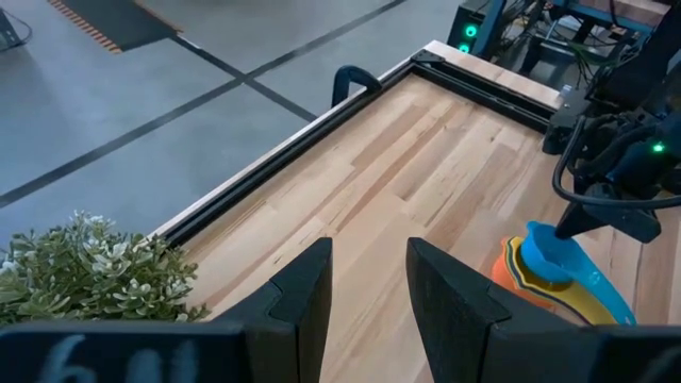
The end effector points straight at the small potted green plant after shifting 160mm to the left and 55mm down.
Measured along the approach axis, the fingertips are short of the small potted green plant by 72mm.
